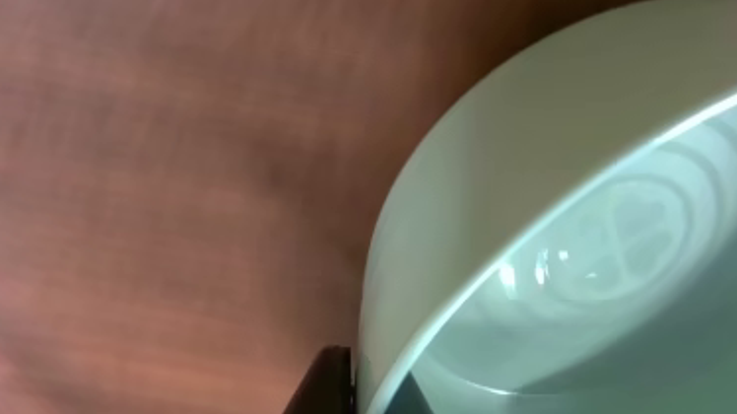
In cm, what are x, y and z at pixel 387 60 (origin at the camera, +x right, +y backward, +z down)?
(0.3, -10.9, -2.5)

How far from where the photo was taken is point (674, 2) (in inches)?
3.87

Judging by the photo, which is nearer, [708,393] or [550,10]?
[550,10]

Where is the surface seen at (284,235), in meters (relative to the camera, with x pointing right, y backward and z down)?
(-0.017, -0.129, 0.006)

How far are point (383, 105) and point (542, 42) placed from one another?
0.097ft

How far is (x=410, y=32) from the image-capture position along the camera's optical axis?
0.349 feet

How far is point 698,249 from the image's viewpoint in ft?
0.431

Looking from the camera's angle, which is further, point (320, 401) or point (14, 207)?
point (14, 207)

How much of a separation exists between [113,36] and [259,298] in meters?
0.062

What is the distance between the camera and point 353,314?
143mm

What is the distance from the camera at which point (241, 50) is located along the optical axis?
4.17 inches

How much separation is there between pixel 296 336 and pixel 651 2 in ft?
0.323

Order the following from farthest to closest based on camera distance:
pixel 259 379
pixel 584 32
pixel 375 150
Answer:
pixel 259 379
pixel 375 150
pixel 584 32

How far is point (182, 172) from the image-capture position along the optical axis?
0.119 m

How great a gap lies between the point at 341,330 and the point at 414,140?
0.050 metres

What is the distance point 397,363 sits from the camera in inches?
2.95

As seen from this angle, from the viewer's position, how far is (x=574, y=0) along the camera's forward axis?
10.6 centimetres

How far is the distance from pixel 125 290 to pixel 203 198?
0.096ft

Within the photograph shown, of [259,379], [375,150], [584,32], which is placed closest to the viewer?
[584,32]

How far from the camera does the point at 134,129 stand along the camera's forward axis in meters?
0.113

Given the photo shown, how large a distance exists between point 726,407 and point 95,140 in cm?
13.5

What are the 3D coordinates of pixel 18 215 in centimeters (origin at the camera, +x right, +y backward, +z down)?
(-6.6, -12.1, 0.2)

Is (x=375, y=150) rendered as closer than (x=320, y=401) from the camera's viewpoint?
No
